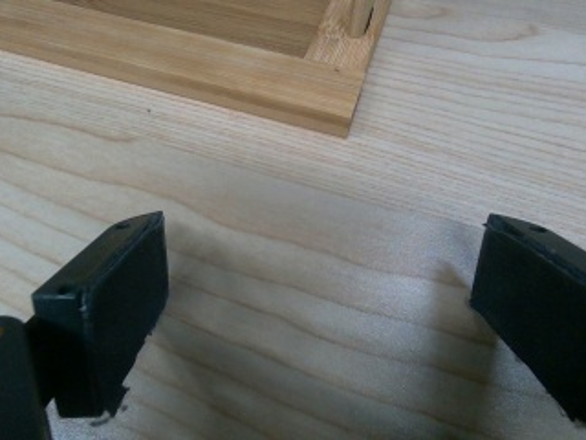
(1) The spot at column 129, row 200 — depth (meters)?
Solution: From where the picture was taken, the spot at column 129, row 200 is about 0.11 m away.
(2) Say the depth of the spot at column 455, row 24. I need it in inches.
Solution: The distance between the lens and the spot at column 455, row 24 is 6 in.
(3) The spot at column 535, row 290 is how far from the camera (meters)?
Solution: Measured from the camera, the spot at column 535, row 290 is 0.07 m away.
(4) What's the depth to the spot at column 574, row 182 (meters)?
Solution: The estimated depth of the spot at column 574, row 182 from the camera is 0.12 m.
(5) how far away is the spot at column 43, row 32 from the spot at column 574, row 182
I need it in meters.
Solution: Taking depth into account, the spot at column 574, row 182 and the spot at column 43, row 32 are 0.18 m apart.
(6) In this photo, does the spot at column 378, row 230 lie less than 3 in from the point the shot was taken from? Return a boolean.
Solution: False
